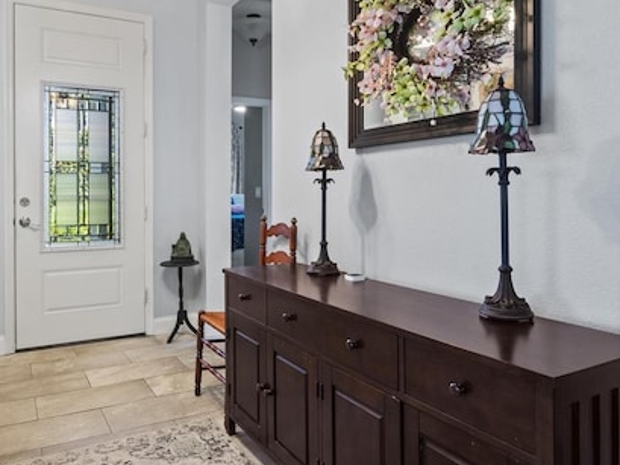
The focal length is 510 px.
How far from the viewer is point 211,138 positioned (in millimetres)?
3985

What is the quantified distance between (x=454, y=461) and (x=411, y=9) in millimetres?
1492

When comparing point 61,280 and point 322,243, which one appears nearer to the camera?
point 322,243

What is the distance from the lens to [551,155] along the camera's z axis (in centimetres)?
159

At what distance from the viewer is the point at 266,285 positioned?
6.79 ft

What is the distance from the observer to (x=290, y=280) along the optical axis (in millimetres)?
2116

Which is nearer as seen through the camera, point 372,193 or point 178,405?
point 372,193

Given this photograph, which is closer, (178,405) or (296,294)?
(296,294)

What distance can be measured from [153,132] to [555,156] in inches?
122

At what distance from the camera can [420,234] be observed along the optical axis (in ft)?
6.67

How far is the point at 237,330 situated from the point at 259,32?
3.75 meters

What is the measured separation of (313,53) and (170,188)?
1.93 m

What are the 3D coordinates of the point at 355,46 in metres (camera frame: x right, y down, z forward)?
(0.19, -0.79, 2.14)

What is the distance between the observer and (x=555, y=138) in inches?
62.0

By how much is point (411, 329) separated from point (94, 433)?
5.75ft

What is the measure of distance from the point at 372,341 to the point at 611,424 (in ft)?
1.91

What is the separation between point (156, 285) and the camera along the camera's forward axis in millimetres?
4032

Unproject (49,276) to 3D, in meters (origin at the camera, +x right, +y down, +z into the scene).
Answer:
(-1.91, 0.32, 3.57)

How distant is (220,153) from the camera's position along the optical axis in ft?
13.2

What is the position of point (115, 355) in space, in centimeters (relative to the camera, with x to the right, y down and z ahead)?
(-136, 86, 351)

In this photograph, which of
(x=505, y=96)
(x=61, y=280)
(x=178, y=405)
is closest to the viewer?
(x=505, y=96)

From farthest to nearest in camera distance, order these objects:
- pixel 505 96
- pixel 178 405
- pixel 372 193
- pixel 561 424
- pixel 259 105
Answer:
pixel 259 105 → pixel 178 405 → pixel 372 193 → pixel 505 96 → pixel 561 424

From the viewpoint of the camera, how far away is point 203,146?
401 centimetres
